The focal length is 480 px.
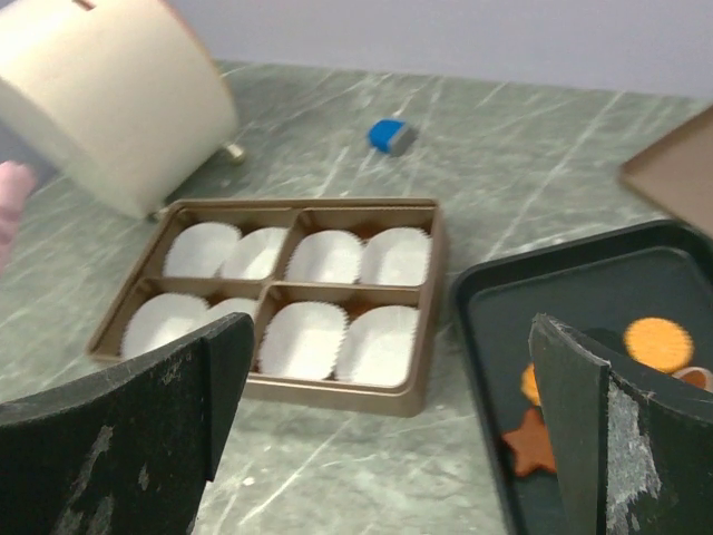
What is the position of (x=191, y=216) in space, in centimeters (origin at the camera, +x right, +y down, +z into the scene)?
(-19.1, -5.9, 58.7)

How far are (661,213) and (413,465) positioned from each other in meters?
0.339

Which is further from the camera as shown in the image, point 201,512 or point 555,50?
point 555,50

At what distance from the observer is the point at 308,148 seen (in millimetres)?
671

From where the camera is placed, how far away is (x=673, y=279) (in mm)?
408

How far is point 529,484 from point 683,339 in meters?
0.171

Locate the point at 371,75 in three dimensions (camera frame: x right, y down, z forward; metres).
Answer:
(0.024, -0.293, 0.737)

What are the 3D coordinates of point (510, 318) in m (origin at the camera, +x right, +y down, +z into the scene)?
(0.142, 0.047, 0.433)

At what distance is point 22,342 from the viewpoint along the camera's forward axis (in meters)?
0.598

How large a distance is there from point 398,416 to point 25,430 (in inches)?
14.22

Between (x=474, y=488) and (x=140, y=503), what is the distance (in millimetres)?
319

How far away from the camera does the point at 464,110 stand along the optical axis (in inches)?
24.72

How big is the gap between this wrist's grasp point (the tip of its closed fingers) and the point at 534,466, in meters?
0.265

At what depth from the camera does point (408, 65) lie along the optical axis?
2.318 ft

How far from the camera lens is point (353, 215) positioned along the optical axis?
51.5 centimetres

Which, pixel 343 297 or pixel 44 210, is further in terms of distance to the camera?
pixel 44 210

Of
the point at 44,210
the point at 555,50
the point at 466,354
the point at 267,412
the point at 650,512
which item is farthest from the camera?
the point at 44,210

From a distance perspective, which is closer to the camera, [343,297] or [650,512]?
[650,512]

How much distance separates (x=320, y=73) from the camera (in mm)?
781

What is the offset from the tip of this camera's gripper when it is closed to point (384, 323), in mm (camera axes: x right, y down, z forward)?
(16, 34, 296)

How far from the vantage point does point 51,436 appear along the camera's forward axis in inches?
2.91

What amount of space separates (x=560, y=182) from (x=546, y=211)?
0.148ft

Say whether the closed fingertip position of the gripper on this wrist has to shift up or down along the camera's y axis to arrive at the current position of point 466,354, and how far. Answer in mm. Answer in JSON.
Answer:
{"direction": "down", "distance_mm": 55}

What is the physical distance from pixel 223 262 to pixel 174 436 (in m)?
0.455

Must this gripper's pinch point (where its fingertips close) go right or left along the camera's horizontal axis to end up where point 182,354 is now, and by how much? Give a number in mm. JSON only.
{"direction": "left", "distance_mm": 51}

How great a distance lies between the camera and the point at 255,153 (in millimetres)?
697

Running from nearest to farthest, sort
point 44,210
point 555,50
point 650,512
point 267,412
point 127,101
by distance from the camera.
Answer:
point 650,512 → point 267,412 → point 127,101 → point 555,50 → point 44,210
